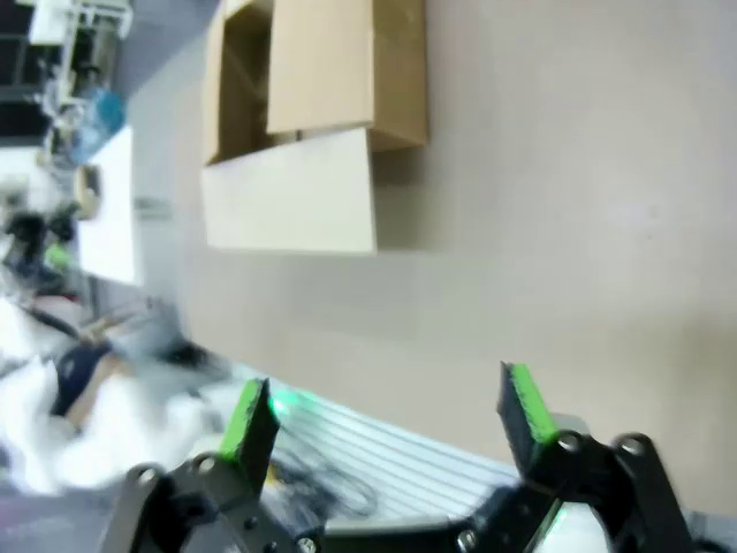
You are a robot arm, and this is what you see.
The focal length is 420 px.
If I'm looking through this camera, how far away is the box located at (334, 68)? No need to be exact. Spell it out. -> Forty-one centimetres.
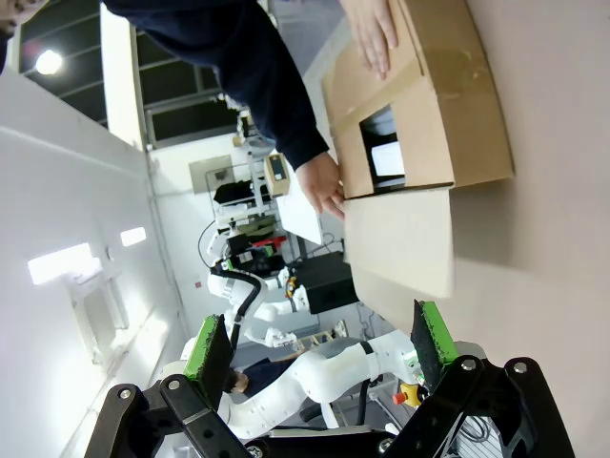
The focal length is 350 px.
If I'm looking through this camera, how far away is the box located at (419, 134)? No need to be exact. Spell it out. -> Thirty-seven centimetres.
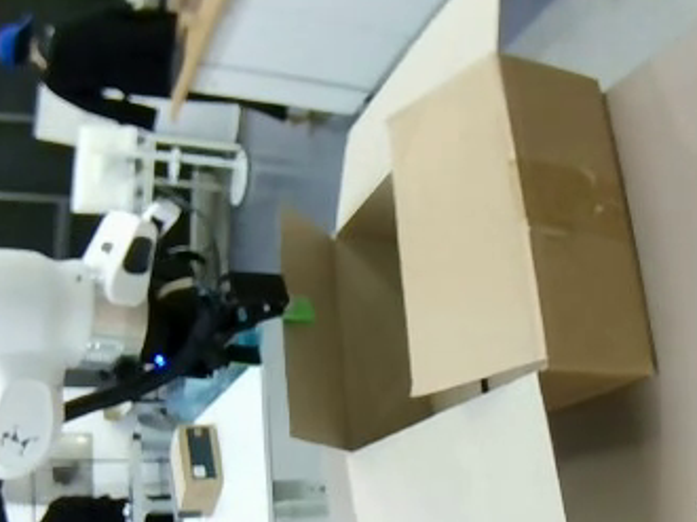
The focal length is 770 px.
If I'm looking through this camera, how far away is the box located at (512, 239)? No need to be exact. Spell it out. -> Fifty-one centimetres.
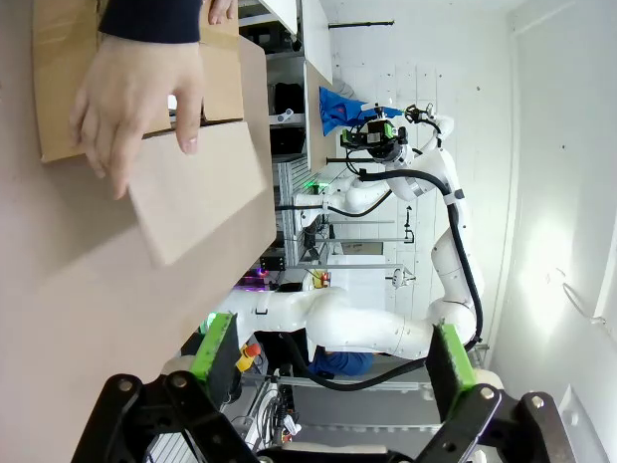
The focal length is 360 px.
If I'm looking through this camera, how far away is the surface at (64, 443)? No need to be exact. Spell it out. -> Twenty-nine centimetres.
